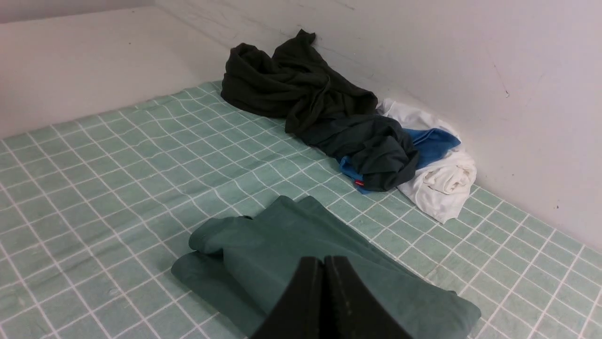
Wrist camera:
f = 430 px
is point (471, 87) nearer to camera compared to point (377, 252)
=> No.
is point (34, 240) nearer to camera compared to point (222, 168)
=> Yes.
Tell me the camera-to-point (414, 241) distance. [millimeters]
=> The camera is 662 millimeters from point (414, 241).
